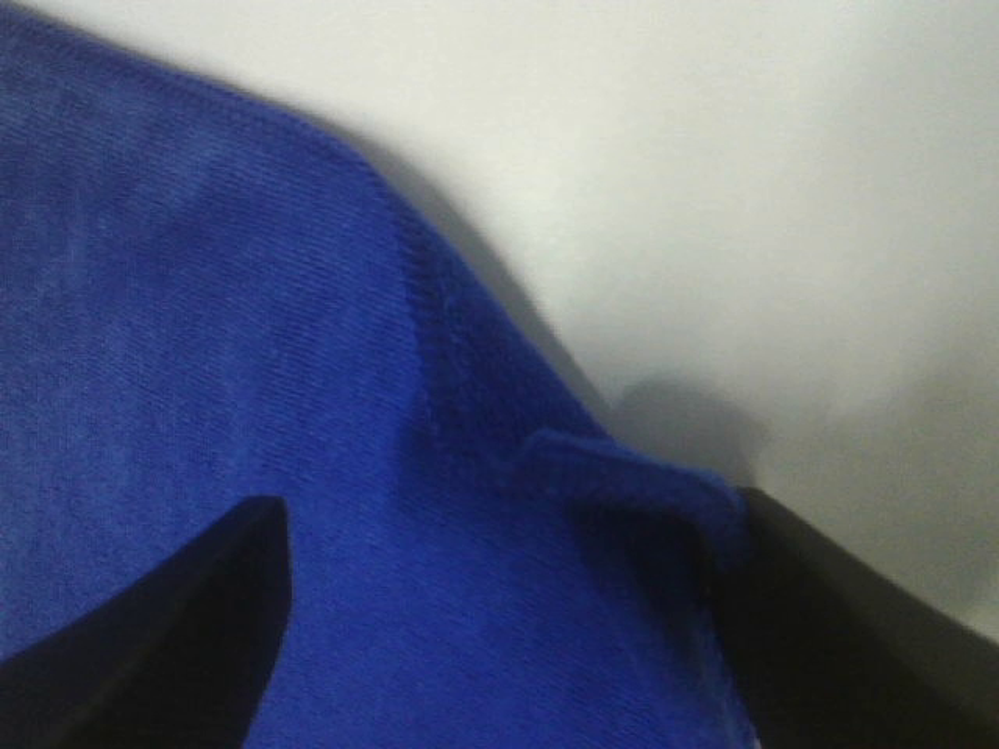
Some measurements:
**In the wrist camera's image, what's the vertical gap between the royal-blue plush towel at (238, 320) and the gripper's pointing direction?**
up: 2.7 cm

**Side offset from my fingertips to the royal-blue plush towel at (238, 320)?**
left: 4.6 cm

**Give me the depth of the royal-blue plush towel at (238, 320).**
14.0 cm

